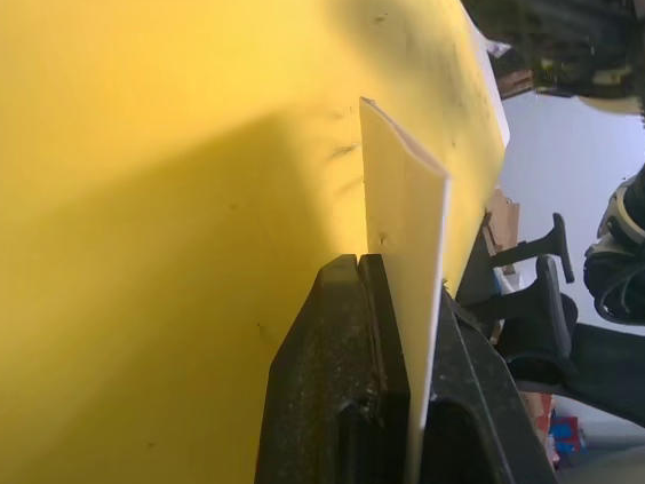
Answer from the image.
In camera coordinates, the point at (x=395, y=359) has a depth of 6 centimetres.
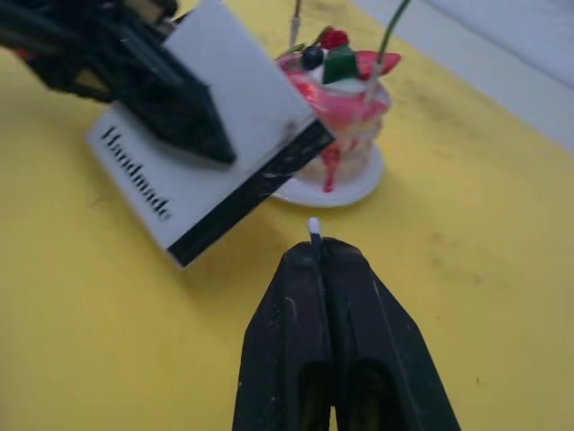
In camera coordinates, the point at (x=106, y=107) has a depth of 26 centimetres.
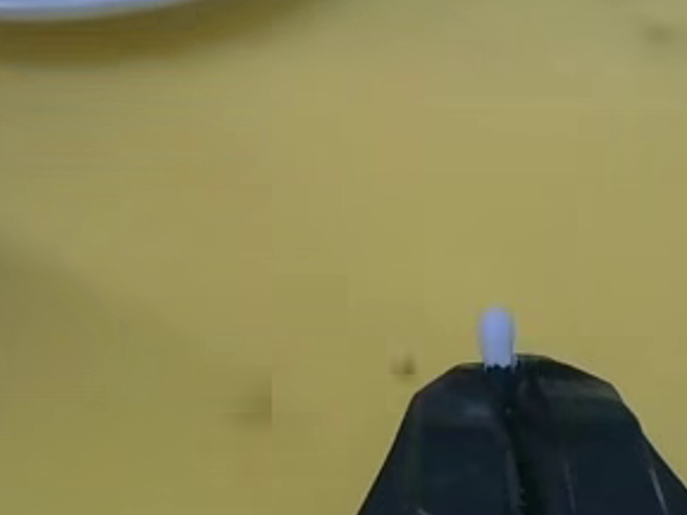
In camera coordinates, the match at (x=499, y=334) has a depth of 11 centimetres.
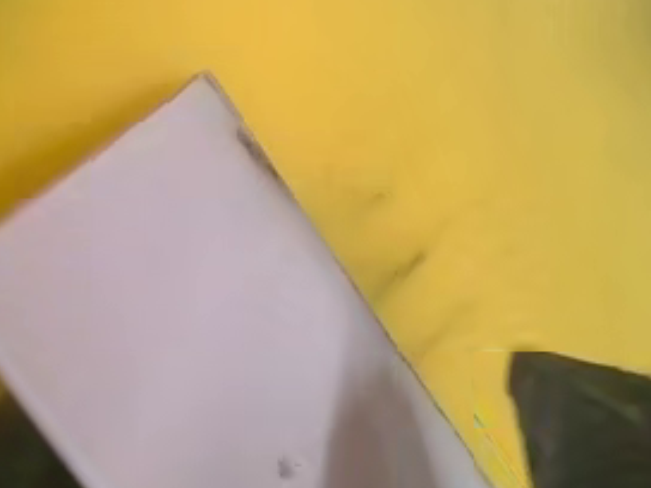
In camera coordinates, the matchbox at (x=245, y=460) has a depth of 7 centimetres.
